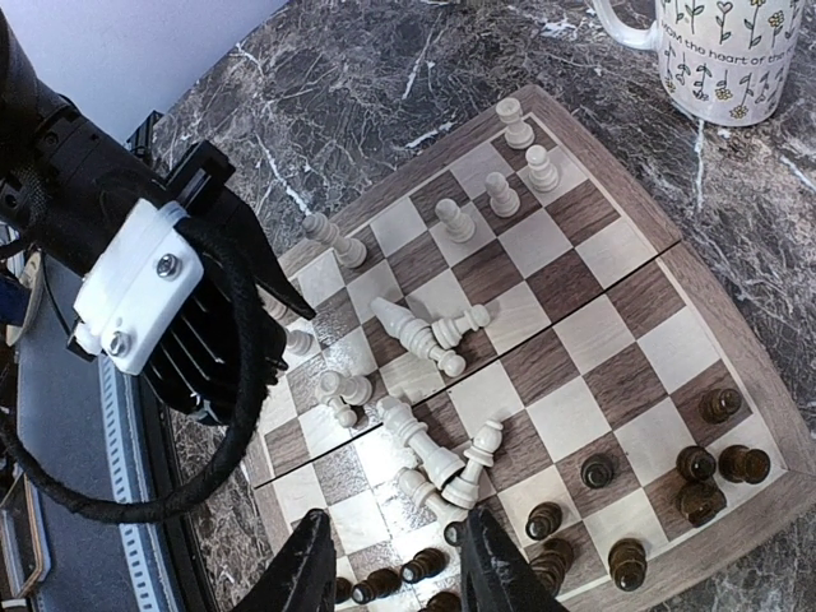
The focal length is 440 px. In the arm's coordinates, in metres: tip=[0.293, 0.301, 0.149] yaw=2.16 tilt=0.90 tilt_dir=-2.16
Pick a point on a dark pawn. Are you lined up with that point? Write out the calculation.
Dark pawn: at (743, 464)
Spot straight below the gripper: (502, 494)
Error right in the picture: about 0.105 m
Error up in the picture: about 0.002 m
Picture right, in the arm's axes = (cos(yaw), sin(yaw)) = (cos(2.16), sin(2.16)) = (-0.556, 0.831)
Picture up, in the arm's axes = (-sin(yaw), cos(yaw)) = (-0.831, -0.556)
Move = error right * picture right + error up * picture up = 0.105 * (-0.556, 0.831) + 0.002 * (-0.831, -0.556) = (-0.060, 0.086) m
New position = tip + move = (0.293, 0.301) + (-0.060, 0.086) = (0.233, 0.387) m
Length of the move = sqrt((-0.060)^2 + 0.086^2) = 0.105 m
Lined up (within 0.02 m)? 0.105 >= 0.02, so no
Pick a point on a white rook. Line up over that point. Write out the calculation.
White rook: at (319, 228)
Spot straight below the gripper: (502, 494)
Error right in the picture: about -0.079 m
Error up in the picture: about 0.137 m
Picture right, in the arm's axes = (cos(yaw), sin(yaw)) = (cos(2.16), sin(2.16)) = (-0.556, 0.831)
Picture up, in the arm's axes = (-sin(yaw), cos(yaw)) = (-0.831, -0.556)
Move = error right * picture right + error up * picture up = -0.079 * (-0.556, 0.831) + 0.137 * (-0.831, -0.556) = (-0.070, -0.142) m
New position = tip + move = (0.293, 0.301) + (-0.070, -0.142) = (0.223, 0.159) m
Length of the move = sqrt((-0.070)^2 + (-0.142)^2) = 0.158 m
Lined up before the move (within 0.02 m)? 0.158 >= 0.02, so no
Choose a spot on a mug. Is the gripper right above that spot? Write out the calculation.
Mug: at (723, 50)
Spot straight below the gripper: (502, 494)
Error right in the picture: about 0.155 m
Error up in the picture: about 0.190 m
Picture right, in the arm's axes = (cos(yaw), sin(yaw)) = (cos(2.16), sin(2.16)) = (-0.556, 0.831)
Picture up, in the arm's axes = (-sin(yaw), cos(yaw)) = (-0.831, -0.556)
Move = error right * picture right + error up * picture up = 0.155 * (-0.556, 0.831) + 0.190 * (-0.831, -0.556) = (-0.244, 0.023) m
New position = tip + move = (0.293, 0.301) + (-0.244, 0.023) = (0.049, 0.324) m
Length of the move = sqrt((-0.244)^2 + 0.023^2) = 0.245 m
Lined up (within 0.02 m)? 0.245 >= 0.02, so no
